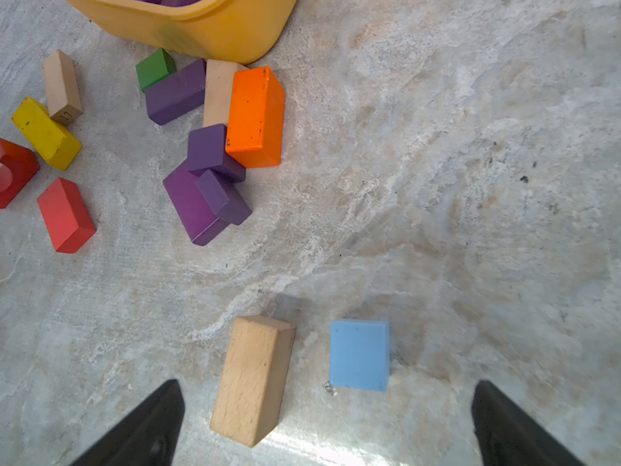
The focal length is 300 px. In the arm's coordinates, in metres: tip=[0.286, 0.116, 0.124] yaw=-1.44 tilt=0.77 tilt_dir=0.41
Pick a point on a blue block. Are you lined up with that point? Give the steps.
Blue block: pixel (358, 356)
Spot straight below the gripper: (373, 360)
Error right in the picture ≈ -0.009 m
Error up in the picture ≈ 0.001 m
Picture right, in the arm's axes = (cos(yaw), sin(yaw)) = (cos(-1.44), sin(-1.44)) = (0.130, -0.991)
Picture up, in the arm's axes = (-sin(yaw), cos(yaw)) = (0.991, 0.130)
Move = error right * picture right + error up * picture up = -0.009 * (0.130, -0.991) + 0.001 * (0.991, 0.130) = (0.000, 0.009) m
New position = tip + move = (0.286, 0.116) + (0.000, 0.009) = (0.286, 0.125) m
Distance to move = sqrt(0.000^2 + 0.009^2) = 0.009 m
Lined up (within 0.02 m)? 0.009 < 0.02, so yes
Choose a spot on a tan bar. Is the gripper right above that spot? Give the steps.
Tan bar: pixel (254, 380)
Spot straight below the gripper: (373, 360)
Error right in the picture ≈ -0.076 m
Error up in the picture ≈ -0.014 m
Picture right, in the arm's axes = (cos(yaw), sin(yaw)) = (cos(-1.44), sin(-1.44)) = (0.130, -0.991)
Picture up, in the arm's axes = (-sin(yaw), cos(yaw)) = (0.991, 0.130)
Move = error right * picture right + error up * picture up = -0.076 * (0.130, -0.991) + (-0.014) * (0.991, 0.130) = (-0.024, 0.073) m
New position = tip + move = (0.286, 0.116) + (-0.024, 0.073) = (0.262, 0.189) m
Distance to move = sqrt((-0.024)^2 + 0.073^2) = 0.077 m
Lined up (within 0.02 m)? 0.077 >= 0.02, so no
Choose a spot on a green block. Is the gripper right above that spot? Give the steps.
Green block: pixel (155, 69)
Spot straight below the gripper: (373, 360)
Error right in the picture ≈ -0.204 m
Error up in the picture ≈ 0.236 m
Picture right, in the arm's axes = (cos(yaw), sin(yaw)) = (cos(-1.44), sin(-1.44)) = (0.130, -0.991)
Picture up, in the arm's axes = (-sin(yaw), cos(yaw)) = (0.991, 0.130)
Move = error right * picture right + error up * picture up = -0.204 * (0.130, -0.991) + 0.236 * (0.991, 0.130) = (0.207, 0.233) m
New position = tip + move = (0.286, 0.116) + (0.207, 0.233) = (0.493, 0.349) m
Distance to move = sqrt(0.207^2 + 0.233^2) = 0.312 m
Lined up (within 0.02 m)? 0.312 >= 0.02, so no
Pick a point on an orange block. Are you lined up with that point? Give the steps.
Orange block: pixel (255, 118)
Spot straight below the gripper: (373, 360)
Error right in the picture ≈ -0.083 m
Error up in the picture ≈ 0.156 m
Picture right, in the arm's axes = (cos(yaw), sin(yaw)) = (cos(-1.44), sin(-1.44)) = (0.130, -0.991)
Picture up, in the arm's axes = (-sin(yaw), cos(yaw)) = (0.991, 0.130)
Move = error right * picture right + error up * picture up = -0.083 * (0.130, -0.991) + 0.156 * (0.991, 0.130) = (0.144, 0.103) m
New position = tip + move = (0.286, 0.116) + (0.144, 0.103) = (0.430, 0.219) m
Distance to move = sqrt(0.144^2 + 0.103^2) = 0.177 m
Lined up (within 0.02 m)? 0.177 >= 0.02, so no
